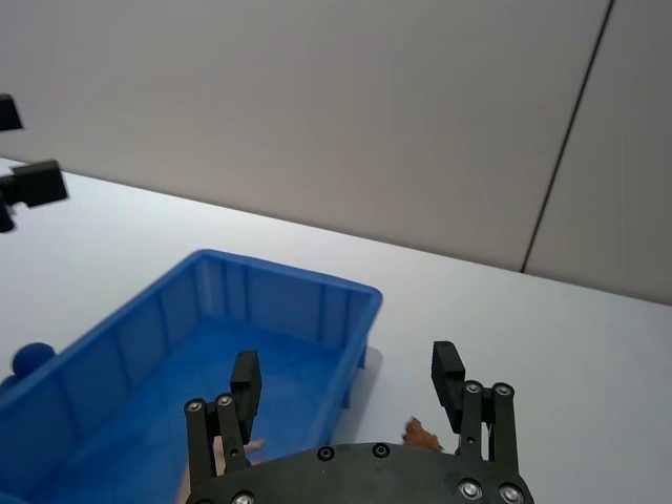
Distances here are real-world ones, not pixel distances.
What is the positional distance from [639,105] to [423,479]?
1.506ft

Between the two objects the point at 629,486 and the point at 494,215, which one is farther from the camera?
the point at 494,215

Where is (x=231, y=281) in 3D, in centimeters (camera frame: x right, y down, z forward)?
(-9.5, 2.7, 38.2)

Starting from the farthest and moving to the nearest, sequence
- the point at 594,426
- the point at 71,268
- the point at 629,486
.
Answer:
the point at 71,268 → the point at 594,426 → the point at 629,486

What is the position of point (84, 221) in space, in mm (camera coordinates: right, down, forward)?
(-344, -43, 565)

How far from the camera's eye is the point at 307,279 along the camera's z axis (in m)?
0.353

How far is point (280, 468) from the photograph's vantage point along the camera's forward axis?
0.332ft

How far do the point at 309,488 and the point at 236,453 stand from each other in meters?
0.033

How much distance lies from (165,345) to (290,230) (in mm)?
271

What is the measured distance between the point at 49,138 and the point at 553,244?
2.607 feet

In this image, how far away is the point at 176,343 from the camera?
36.2cm

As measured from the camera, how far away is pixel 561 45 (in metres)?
0.404

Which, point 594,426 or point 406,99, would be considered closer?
point 594,426

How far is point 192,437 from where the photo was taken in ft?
0.419

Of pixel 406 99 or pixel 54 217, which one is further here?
pixel 54 217

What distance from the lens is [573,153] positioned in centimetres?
44.2

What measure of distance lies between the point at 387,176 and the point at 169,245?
292 millimetres

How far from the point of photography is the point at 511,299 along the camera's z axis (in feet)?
1.538

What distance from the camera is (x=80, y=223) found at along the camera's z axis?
0.559 metres

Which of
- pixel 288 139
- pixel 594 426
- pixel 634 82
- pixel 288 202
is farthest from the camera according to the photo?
pixel 288 202

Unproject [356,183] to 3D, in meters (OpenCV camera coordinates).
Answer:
(0.029, -0.092, 0.548)

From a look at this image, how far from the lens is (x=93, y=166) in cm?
69.2

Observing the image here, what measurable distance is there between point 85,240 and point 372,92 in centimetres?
40.2
